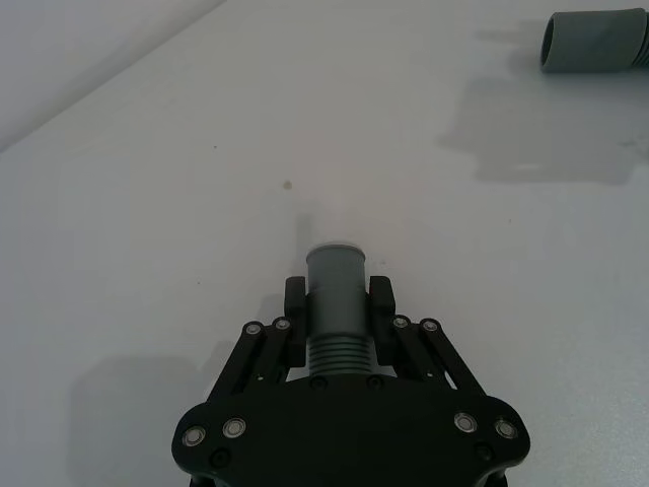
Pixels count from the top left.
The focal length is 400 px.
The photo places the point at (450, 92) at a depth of 234 millimetres.
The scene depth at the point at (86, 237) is 223 millimetres.
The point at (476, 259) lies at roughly 178 millimetres from the camera.
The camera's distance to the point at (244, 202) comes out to 217 millimetres.
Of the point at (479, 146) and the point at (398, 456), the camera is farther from the point at (479, 146).
